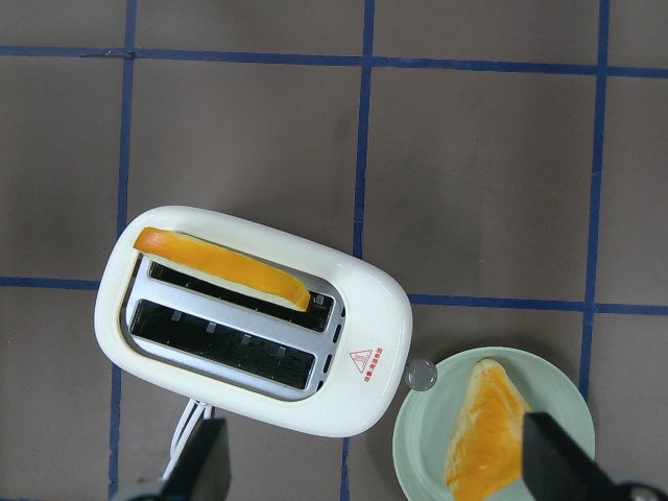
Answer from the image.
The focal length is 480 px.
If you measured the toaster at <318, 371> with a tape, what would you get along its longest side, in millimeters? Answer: Approximately 222 millimeters
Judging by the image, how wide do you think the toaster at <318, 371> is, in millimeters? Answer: Approximately 130 millimeters
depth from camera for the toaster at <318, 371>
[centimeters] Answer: Approximately 34.0 centimeters
